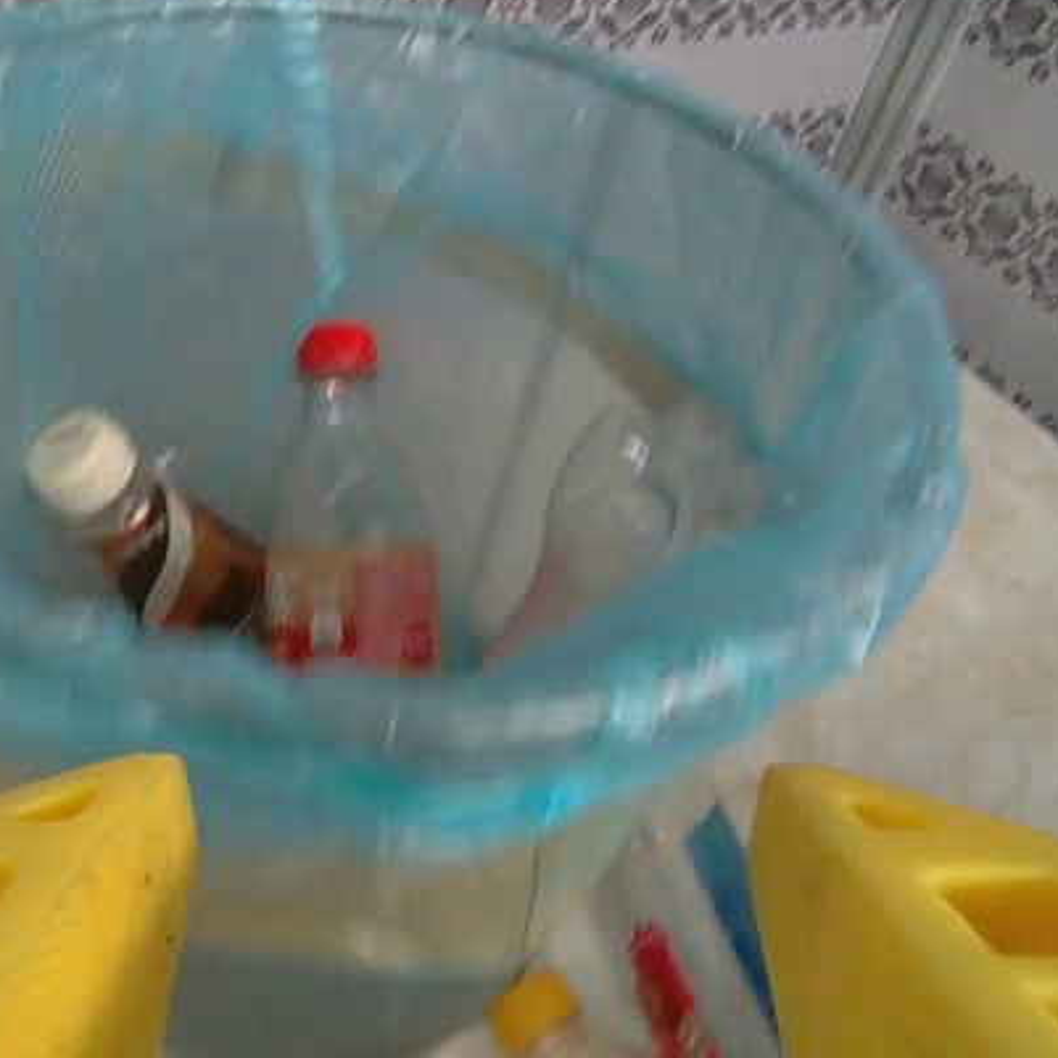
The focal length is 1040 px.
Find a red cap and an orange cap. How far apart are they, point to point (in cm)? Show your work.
Red cap: at (339, 346), depth ≈ 38.7 cm
Orange cap: at (539, 1003), depth ≈ 34.6 cm
Offset in the image plane ≈ 23.5 cm
Depth offset = 38.7 - 34.6 = 4.1 cm
Total distance = √(offset in the image plane² + depth offset²) = √(23.5² + 4.1²) = 23.9 cm
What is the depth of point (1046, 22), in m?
0.702
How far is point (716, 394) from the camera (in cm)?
32.9
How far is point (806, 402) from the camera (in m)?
0.266
